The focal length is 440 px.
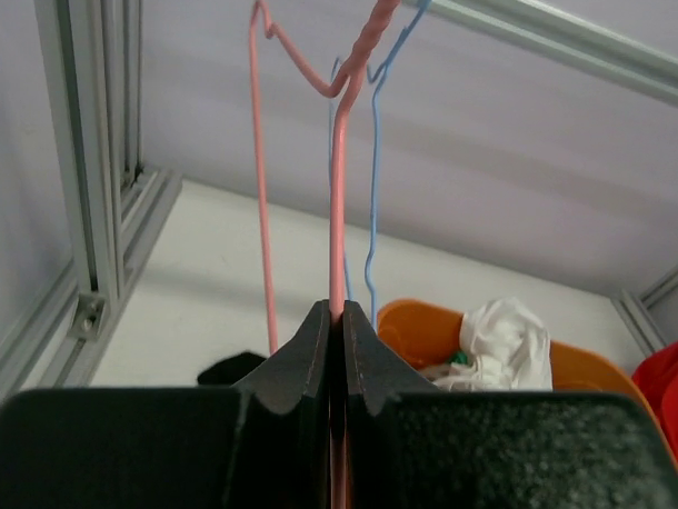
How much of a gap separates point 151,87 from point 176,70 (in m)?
0.06

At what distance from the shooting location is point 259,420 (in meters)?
0.04

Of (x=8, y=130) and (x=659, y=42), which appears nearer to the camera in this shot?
(x=8, y=130)

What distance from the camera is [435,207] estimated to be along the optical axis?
887 mm

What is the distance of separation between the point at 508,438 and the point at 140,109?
864mm

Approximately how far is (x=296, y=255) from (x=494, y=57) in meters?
0.46

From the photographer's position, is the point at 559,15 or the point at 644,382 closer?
the point at 559,15

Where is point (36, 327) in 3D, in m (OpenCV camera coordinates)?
(-0.404, 0.097, 0.578)

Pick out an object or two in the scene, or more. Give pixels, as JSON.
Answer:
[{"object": "thin pink hanger", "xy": [338, 185]}]

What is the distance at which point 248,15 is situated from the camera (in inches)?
25.95

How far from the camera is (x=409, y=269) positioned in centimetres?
85.3

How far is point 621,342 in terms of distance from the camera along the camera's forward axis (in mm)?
900

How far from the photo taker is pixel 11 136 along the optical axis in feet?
1.56

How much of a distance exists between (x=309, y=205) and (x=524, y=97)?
1.440 ft

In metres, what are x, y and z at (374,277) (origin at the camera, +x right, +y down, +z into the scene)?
(0.065, 0.042, 0.806)

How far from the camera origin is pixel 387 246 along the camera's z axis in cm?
88.3

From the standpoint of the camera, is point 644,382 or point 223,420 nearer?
point 223,420

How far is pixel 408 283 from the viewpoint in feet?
2.70
